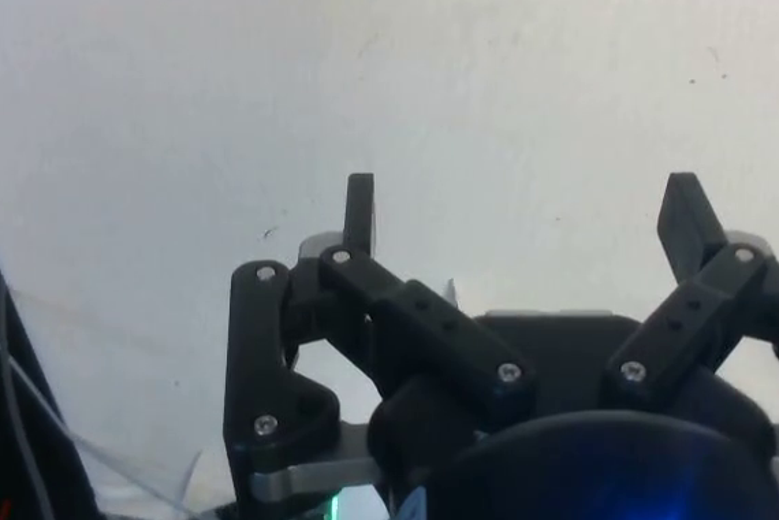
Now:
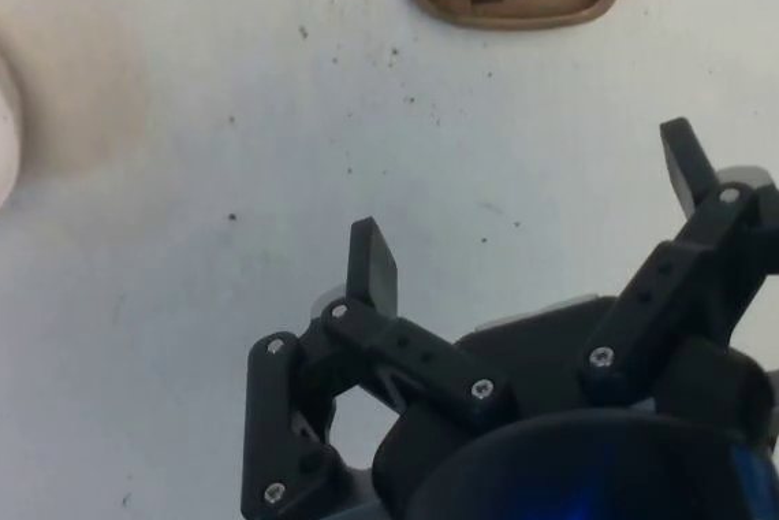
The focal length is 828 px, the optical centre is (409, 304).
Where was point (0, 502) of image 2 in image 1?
[154, 202]
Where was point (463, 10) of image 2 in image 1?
out of view
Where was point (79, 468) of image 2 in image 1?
[245, 190]
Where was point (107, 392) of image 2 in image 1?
[312, 121]
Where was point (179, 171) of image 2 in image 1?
out of view
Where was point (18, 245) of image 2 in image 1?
out of view
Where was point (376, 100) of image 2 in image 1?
out of view
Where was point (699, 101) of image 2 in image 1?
out of view
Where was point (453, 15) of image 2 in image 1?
out of view
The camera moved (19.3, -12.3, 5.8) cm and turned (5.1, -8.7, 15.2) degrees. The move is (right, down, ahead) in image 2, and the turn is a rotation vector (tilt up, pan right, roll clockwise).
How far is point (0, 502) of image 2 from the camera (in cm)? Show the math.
In image 1: (154, 202)
Lens distortion: small
Corrected for the turn = (154, 202) rotated by (-5.1, 8.7, -15.2) degrees = (278, 329)
Shift in x = 278 - 0 = 278 px
Pixels from centre = 278 - 409 = -131 px
Depth = (focal length * move right - pixels from centre * move ahead) / shift = (828 * 19.3 - (-131) * 5.8) / 278 = (15980.4 - (-759.8)) / 278 = 16740.2 / 278 = 60.2 cm
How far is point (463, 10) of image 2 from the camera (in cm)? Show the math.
In image 1: out of view, so can't triangulate
Depth ≈ 39.1 cm
